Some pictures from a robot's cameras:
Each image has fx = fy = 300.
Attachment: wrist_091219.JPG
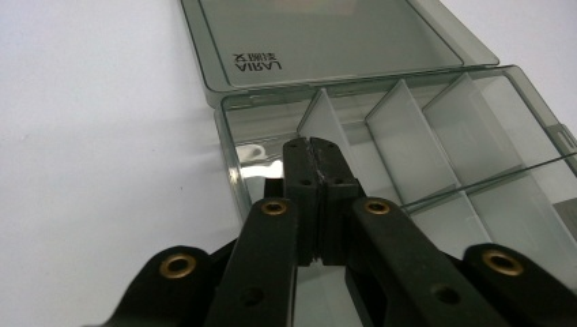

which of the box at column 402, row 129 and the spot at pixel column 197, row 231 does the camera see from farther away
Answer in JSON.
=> {"estimate": "box at column 402, row 129"}
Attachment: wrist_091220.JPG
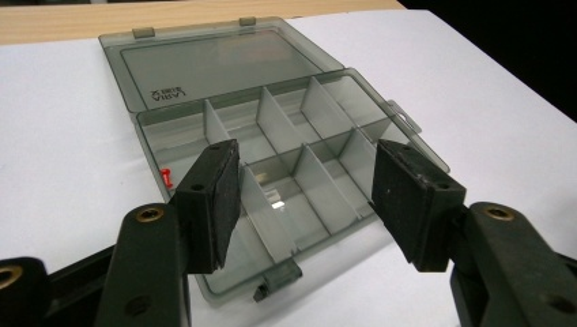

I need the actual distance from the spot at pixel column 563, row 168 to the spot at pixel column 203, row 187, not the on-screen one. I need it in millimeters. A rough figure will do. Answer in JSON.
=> {"estimate_mm": 424}
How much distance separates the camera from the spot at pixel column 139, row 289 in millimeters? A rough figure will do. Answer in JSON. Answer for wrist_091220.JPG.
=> {"estimate_mm": 51}
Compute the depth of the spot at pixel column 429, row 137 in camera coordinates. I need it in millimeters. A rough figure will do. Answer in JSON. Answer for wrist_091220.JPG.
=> {"estimate_mm": 312}
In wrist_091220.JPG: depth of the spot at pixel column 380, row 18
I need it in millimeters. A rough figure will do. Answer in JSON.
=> {"estimate_mm": 453}
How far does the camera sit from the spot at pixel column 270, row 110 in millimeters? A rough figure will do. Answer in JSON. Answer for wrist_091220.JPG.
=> {"estimate_mm": 238}
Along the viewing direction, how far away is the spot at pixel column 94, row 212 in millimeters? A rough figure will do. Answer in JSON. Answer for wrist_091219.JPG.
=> {"estimate_mm": 131}
